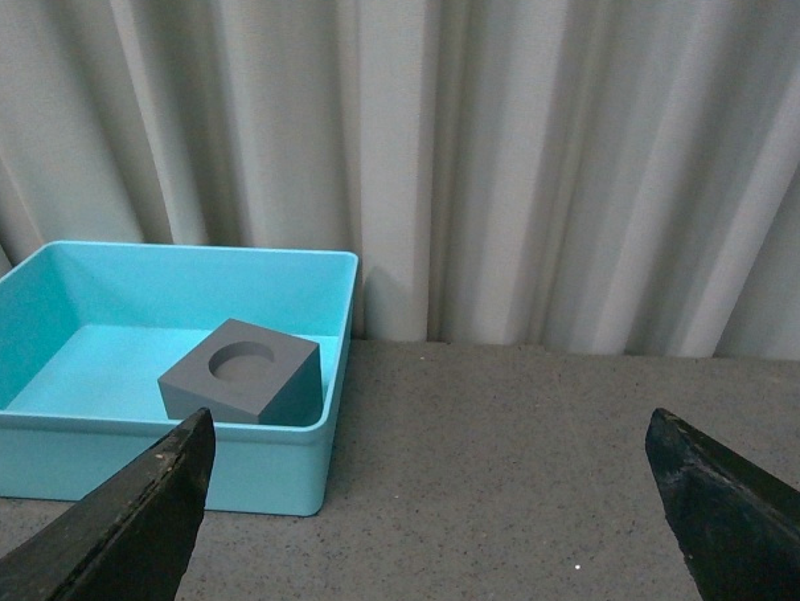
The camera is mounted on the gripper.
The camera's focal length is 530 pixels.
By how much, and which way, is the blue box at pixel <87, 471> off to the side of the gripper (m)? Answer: left: 0.212
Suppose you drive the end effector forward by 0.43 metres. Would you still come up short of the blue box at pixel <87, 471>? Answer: no
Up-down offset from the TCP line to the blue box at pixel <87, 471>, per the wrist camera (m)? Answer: down: 0.215
